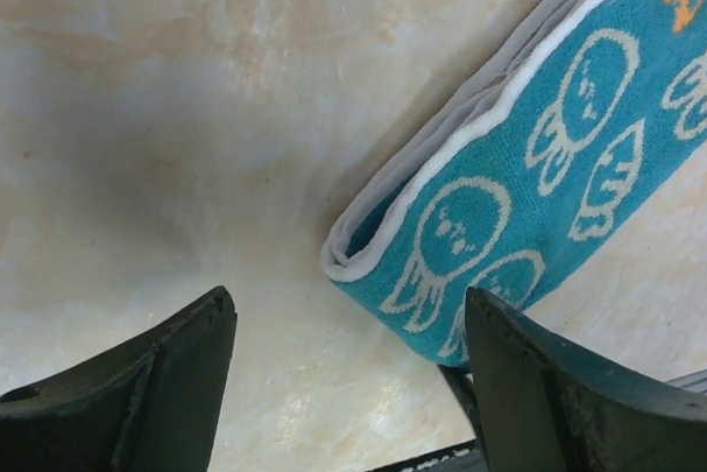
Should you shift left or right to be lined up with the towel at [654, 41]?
right

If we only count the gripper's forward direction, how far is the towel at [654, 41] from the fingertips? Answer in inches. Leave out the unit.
4

